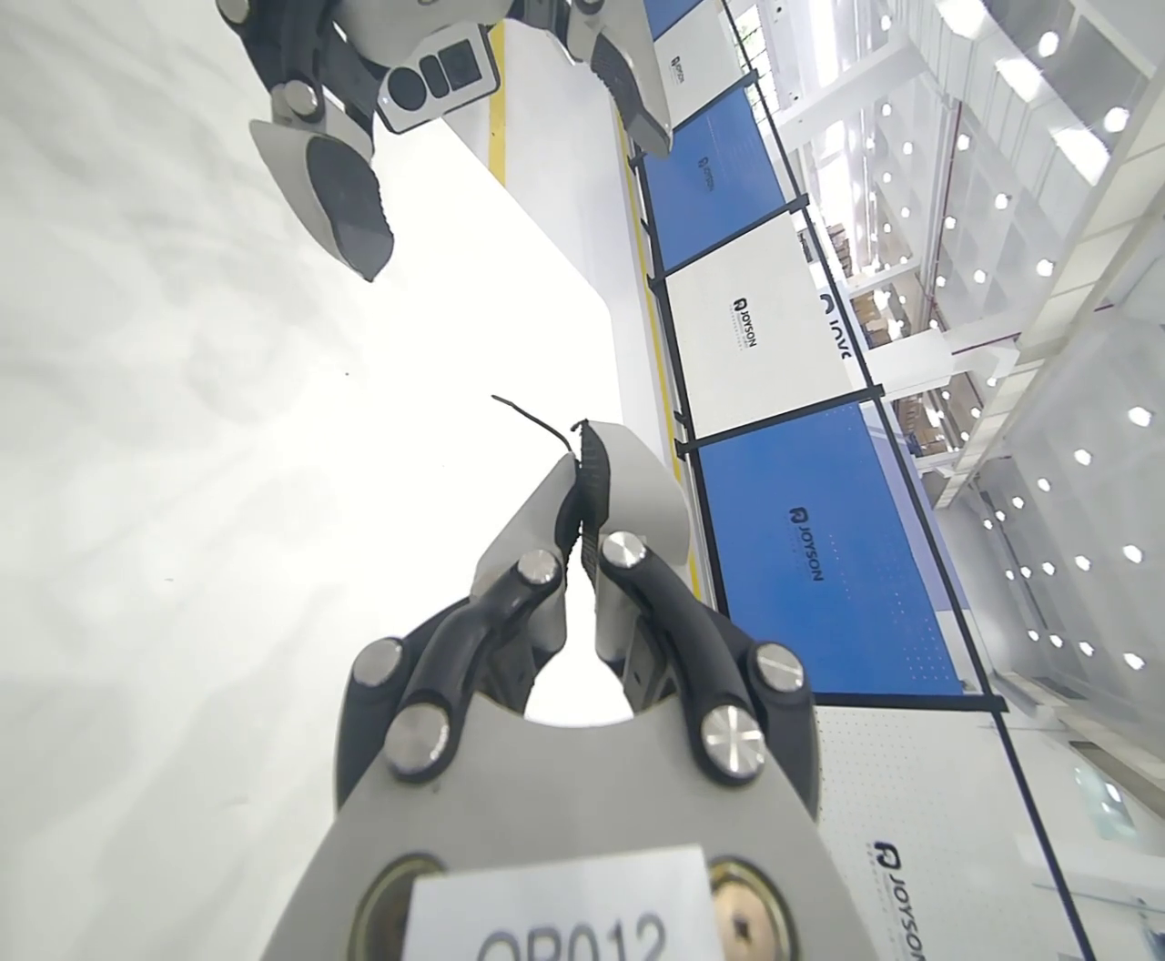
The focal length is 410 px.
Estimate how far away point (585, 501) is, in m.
0.110
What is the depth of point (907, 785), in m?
1.218
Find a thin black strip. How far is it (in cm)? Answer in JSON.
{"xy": [725, 435], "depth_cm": 204.7}
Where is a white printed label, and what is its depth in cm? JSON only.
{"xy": [644, 905], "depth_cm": 4.3}
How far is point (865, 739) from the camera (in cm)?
134.3
